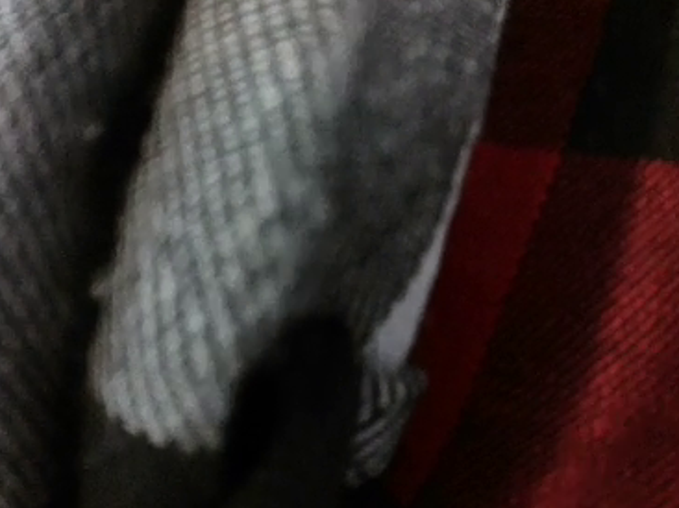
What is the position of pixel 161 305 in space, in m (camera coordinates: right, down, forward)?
(-0.013, 0.004, 0.046)

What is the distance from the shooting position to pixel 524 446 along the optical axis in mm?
61

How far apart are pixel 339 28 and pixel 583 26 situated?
0.04 metres

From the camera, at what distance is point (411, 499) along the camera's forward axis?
6.8cm

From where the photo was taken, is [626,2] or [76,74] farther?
[626,2]

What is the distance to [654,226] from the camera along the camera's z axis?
0.06 m

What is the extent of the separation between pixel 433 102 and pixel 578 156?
0.079 feet

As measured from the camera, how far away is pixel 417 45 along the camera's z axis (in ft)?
0.17

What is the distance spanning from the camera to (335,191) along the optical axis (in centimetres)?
4.8

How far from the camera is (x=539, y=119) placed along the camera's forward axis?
0.07m

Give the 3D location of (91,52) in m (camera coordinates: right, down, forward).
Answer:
(-0.020, -0.016, 0.046)

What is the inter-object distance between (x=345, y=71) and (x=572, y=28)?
0.139 feet

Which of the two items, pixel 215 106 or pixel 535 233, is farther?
pixel 535 233

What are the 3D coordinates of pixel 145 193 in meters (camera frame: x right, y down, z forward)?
(-0.015, -0.005, 0.047)

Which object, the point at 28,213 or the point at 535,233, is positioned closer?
the point at 28,213

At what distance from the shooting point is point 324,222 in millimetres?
48

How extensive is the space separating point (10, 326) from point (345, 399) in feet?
0.09

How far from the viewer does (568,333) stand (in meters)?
0.06

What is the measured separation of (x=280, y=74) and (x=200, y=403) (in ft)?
0.08

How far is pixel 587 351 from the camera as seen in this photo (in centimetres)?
6.0

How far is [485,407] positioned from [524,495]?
1.1 centimetres
